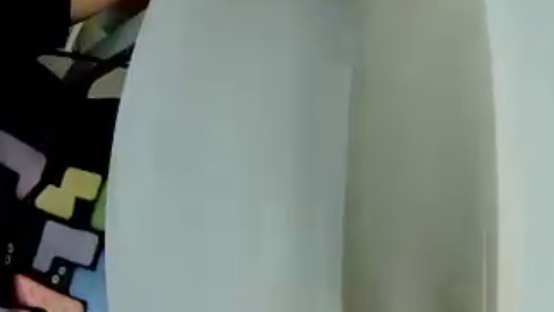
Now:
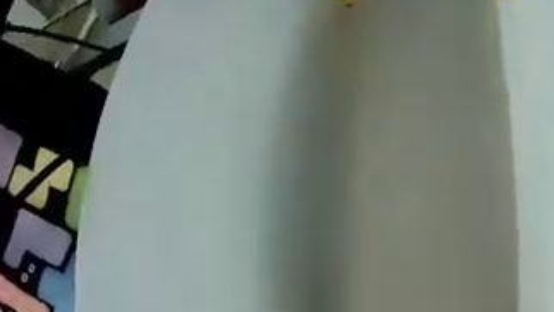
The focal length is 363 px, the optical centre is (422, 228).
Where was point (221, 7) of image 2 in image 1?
[221, 18]
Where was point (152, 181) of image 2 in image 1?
[176, 180]
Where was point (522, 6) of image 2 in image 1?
[494, 0]
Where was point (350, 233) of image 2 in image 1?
[355, 211]
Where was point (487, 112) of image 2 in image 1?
[460, 106]
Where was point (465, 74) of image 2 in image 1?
[440, 76]
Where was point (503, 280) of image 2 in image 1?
[478, 241]
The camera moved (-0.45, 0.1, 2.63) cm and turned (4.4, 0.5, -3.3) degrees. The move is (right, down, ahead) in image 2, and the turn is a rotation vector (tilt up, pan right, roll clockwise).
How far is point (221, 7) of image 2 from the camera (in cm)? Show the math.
In image 1: (221, 18)
Lens distortion: too large to triangulate
Depth by eye ≈ 15.1 cm
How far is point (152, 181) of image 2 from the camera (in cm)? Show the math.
In image 1: (176, 180)
Lens distortion: too large to triangulate
Depth by eye ≈ 13.2 cm
